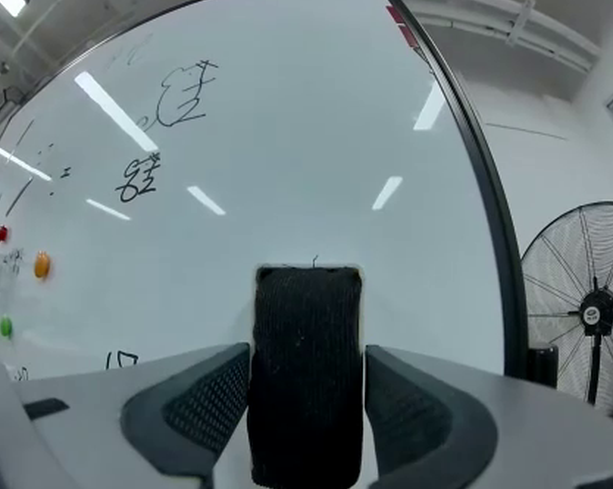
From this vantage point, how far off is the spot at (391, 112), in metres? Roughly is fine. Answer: 0.15 m.
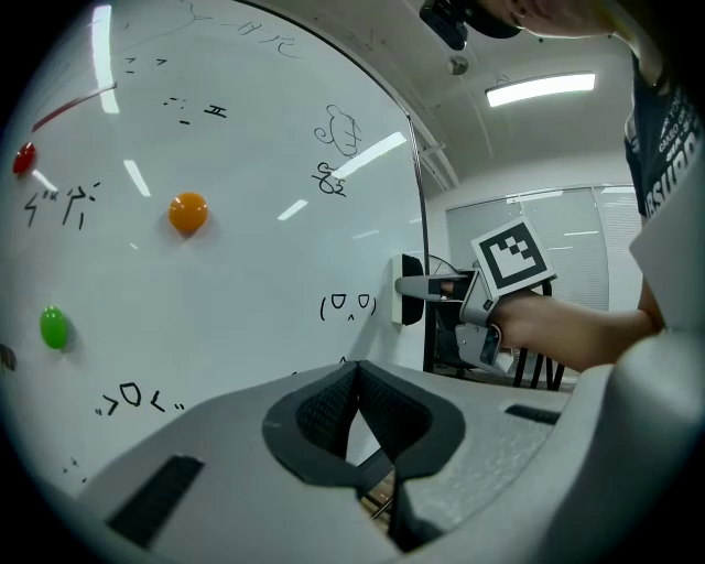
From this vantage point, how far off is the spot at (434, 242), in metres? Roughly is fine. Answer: 2.46 m.
